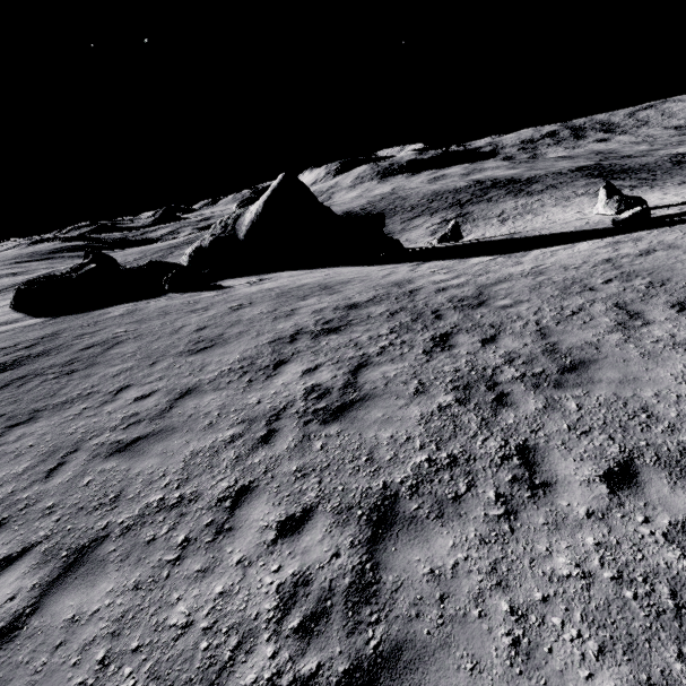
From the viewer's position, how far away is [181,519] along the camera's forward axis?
16.7ft

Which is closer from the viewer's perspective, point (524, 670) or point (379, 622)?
point (524, 670)

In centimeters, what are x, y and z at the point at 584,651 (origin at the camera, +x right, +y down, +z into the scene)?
(204, 260, 306)

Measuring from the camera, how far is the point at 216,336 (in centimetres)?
1154

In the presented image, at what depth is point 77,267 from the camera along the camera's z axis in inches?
966

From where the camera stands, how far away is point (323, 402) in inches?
279

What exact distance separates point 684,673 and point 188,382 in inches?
356

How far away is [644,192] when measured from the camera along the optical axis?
41811mm

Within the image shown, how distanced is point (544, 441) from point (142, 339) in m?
12.2

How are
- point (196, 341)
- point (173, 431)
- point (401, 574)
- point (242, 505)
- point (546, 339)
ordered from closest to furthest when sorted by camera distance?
point (401, 574), point (242, 505), point (173, 431), point (546, 339), point (196, 341)

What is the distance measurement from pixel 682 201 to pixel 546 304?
66.2 feet

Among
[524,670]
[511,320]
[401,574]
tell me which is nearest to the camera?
[524,670]

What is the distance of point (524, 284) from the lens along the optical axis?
36.5ft

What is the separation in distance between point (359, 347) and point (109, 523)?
602 cm

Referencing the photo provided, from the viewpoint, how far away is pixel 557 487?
4509mm

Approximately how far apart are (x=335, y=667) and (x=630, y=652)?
97.8 inches

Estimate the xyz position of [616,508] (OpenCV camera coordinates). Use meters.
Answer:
(3.10, 1.88, 4.14)

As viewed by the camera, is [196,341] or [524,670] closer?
[524,670]

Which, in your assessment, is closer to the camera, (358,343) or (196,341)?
(358,343)

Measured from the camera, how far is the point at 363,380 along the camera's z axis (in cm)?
761

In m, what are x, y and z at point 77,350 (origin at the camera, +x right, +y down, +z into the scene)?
(-9.27, 0.28, 12.47)

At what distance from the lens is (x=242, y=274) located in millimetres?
24317

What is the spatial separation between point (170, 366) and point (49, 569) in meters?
5.84
